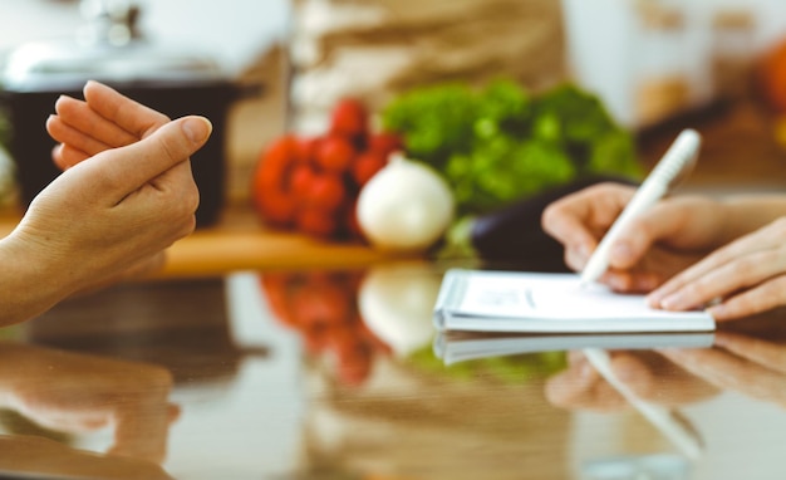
Question: What is the distance between the camera and the notepad at <549, 304>?
Answer: 101.0 cm

Question: What is the distance between the camera and the white pen at <646, 197>?
Answer: 104.5 cm

Question: What is the distance between the camera and the dark eggplant at <526, 230>?
Answer: 134.8 cm

Question: What is the distance between the camera and the white onion at <404, 206>?
Answer: 151.7 cm

